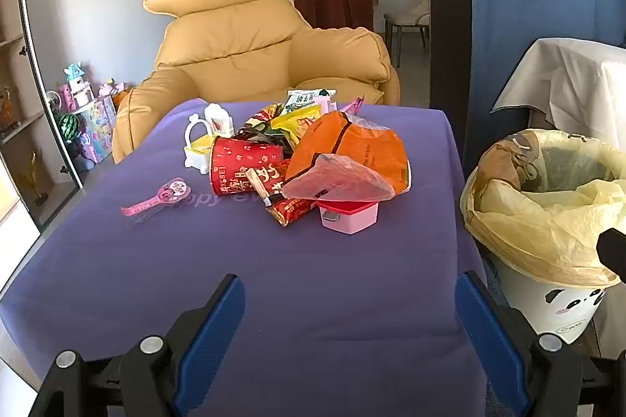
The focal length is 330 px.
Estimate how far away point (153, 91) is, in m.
0.67
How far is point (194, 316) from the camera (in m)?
0.08
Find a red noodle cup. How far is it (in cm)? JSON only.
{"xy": [240, 170], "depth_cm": 36.7}
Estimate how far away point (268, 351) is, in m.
0.23
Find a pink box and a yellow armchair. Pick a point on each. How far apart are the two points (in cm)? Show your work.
Pink box: pixel (349, 215), depth ≈ 32.1 cm
Yellow armchair: pixel (256, 48), depth ≈ 105.2 cm
Offset across the image ≈ 63.8 cm
Depth offset = 105.2 - 32.1 = 73.1 cm
Total distance = √(offset across the image² + depth offset²) = √(63.8² + 73.1²) = 97.0 cm
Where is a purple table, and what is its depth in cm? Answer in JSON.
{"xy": [299, 309], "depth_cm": 26.1}
